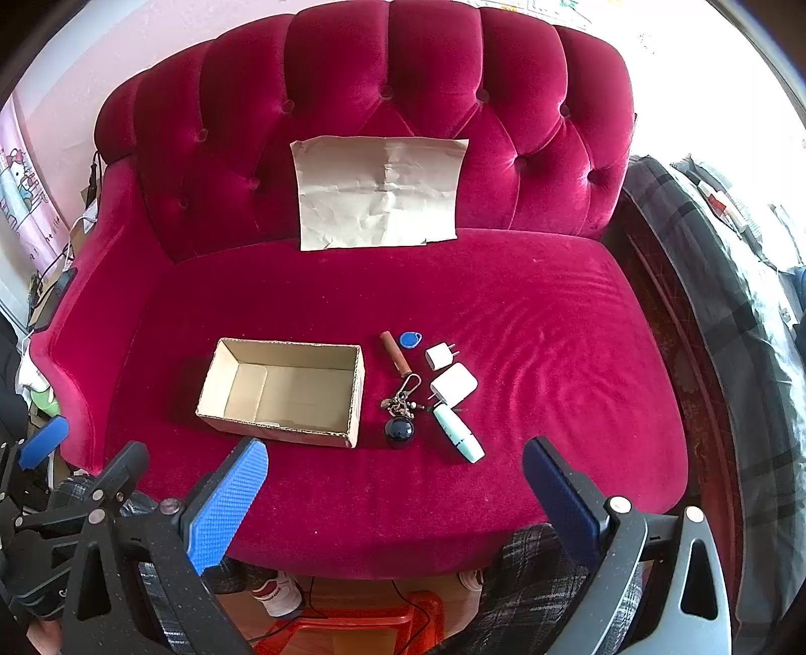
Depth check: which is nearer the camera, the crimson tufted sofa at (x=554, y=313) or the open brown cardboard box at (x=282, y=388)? The open brown cardboard box
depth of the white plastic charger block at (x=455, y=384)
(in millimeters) ~406 mm
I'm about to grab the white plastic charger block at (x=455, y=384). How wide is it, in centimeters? ~5.6 cm
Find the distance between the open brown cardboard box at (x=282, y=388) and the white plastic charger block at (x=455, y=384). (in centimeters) ~24.5 cm
